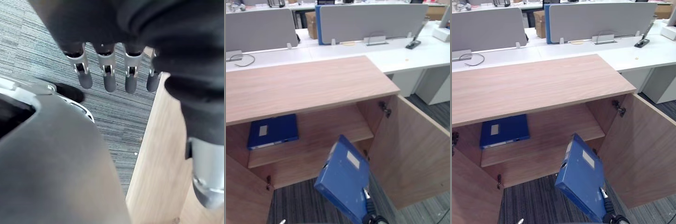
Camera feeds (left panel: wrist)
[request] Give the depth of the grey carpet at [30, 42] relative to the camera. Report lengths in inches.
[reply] 21.2 inches
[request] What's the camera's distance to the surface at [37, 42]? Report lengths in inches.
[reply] 21.4 inches
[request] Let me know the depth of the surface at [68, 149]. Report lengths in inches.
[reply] 2.8 inches
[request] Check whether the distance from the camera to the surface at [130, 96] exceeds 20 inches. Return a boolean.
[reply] True
